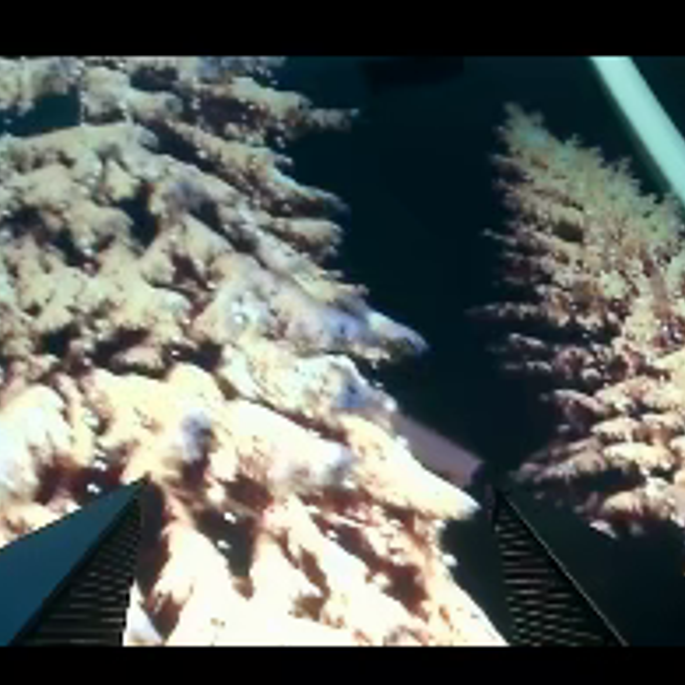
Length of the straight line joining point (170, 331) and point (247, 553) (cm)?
9.3
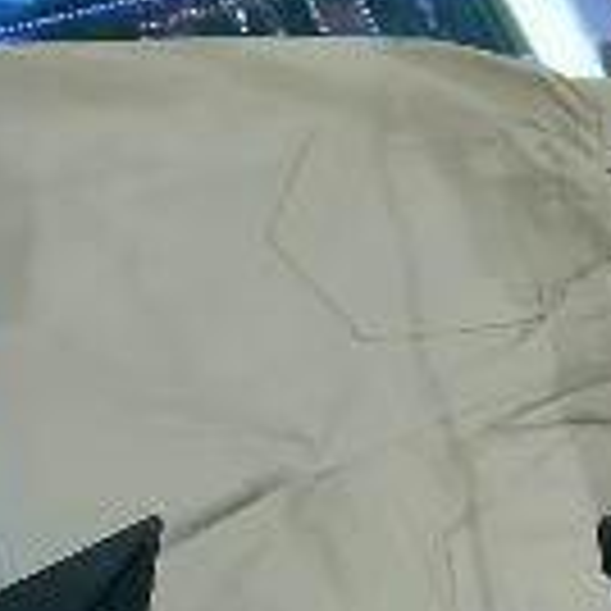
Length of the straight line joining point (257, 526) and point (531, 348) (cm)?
16.4
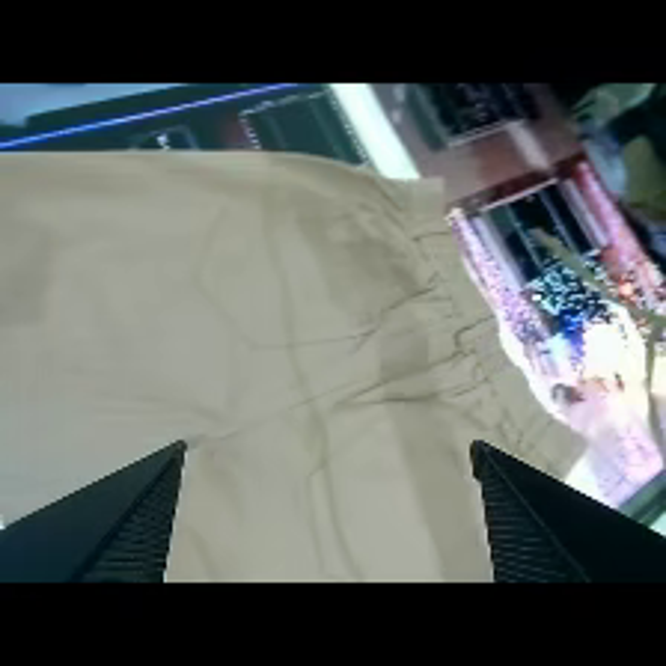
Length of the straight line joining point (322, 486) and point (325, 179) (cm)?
24.5
